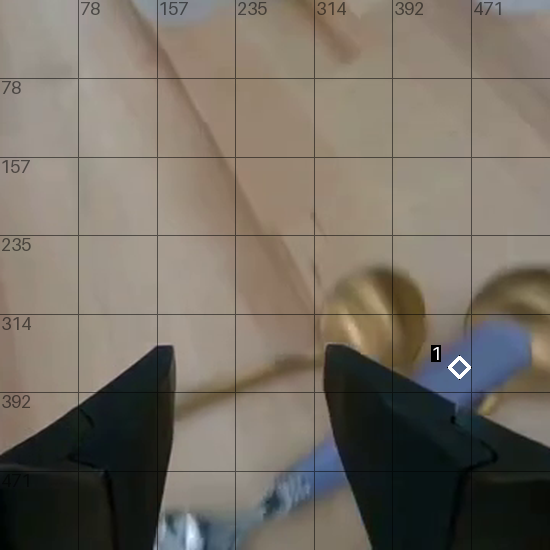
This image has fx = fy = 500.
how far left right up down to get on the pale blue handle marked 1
Right 71 mm, then down 28 mm.

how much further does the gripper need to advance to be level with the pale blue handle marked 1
45 mm.

